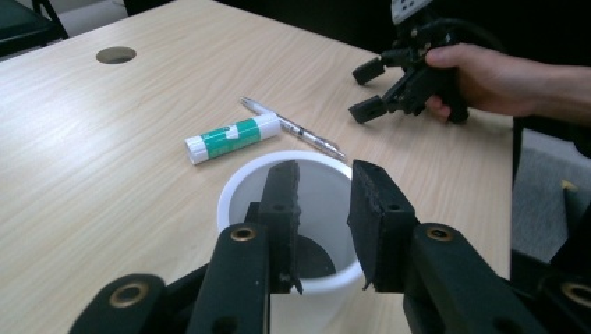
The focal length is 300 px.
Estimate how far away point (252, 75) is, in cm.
41.4
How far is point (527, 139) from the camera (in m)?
1.45
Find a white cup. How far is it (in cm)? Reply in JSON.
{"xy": [303, 313], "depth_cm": 21.6}
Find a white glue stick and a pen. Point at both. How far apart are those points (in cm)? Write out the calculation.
White glue stick: pixel (229, 138), depth ≈ 29.5 cm
Pen: pixel (321, 142), depth ≈ 32.4 cm
Offset across the image ≈ 9.2 cm
Depth offset = 32.4 - 29.5 = 2.9 cm
Straight-line distance = √(offset across the image² + depth offset²) = √(9.2² + 2.9²) = 9.6 cm
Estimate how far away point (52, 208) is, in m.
0.25
